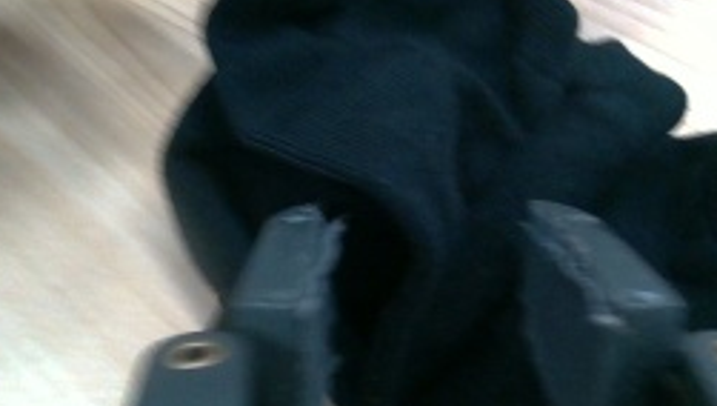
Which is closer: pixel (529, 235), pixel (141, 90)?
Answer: pixel (529, 235)
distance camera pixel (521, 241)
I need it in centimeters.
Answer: 9.8
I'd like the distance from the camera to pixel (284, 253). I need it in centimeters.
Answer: 8.3
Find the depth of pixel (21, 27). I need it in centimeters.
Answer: 18.2
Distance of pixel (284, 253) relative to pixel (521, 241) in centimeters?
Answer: 3.9
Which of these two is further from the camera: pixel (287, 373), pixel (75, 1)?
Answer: pixel (75, 1)
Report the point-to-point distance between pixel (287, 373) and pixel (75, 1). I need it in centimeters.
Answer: 15.7
